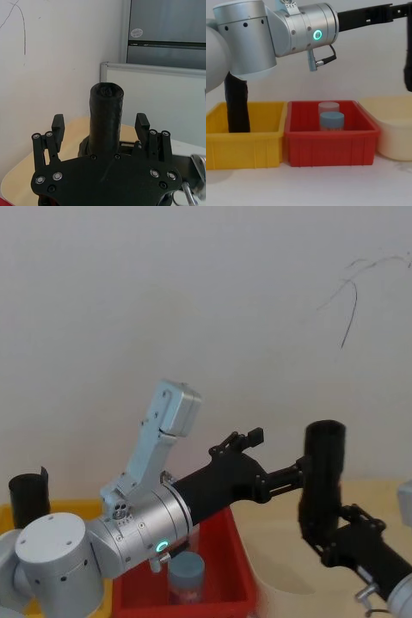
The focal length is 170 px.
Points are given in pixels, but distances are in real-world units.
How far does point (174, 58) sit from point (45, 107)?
30.17 inches

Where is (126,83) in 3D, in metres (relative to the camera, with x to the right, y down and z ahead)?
(0.111, -0.090, 0.794)

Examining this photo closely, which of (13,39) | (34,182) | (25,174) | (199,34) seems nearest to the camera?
(34,182)

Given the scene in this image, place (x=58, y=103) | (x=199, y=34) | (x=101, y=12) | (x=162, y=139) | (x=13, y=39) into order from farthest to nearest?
(x=199, y=34) > (x=101, y=12) > (x=58, y=103) > (x=13, y=39) > (x=162, y=139)

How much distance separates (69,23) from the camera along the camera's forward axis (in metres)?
0.521

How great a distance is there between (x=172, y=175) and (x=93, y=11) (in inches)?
25.66

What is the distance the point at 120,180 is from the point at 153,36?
973 millimetres

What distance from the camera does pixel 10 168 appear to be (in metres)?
0.436

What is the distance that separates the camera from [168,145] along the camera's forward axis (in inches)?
5.98

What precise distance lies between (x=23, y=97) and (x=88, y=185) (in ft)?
1.247

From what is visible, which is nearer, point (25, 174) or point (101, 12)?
point (25, 174)

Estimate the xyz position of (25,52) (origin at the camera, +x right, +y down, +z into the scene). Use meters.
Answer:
(-0.186, -0.119, 0.395)

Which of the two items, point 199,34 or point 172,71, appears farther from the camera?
point 199,34

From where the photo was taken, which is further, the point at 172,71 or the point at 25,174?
the point at 172,71

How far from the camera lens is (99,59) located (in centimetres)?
77.4

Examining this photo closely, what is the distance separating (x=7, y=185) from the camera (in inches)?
14.16

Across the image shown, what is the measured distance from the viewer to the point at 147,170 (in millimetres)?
113

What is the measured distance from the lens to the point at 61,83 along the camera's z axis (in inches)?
21.93

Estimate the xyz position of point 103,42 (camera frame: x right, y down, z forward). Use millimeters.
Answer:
(3, -278, 770)

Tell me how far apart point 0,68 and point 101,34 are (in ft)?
1.622

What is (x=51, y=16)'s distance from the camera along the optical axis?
443 millimetres

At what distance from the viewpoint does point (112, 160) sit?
0.392 ft

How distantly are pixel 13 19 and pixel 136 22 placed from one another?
0.757 meters
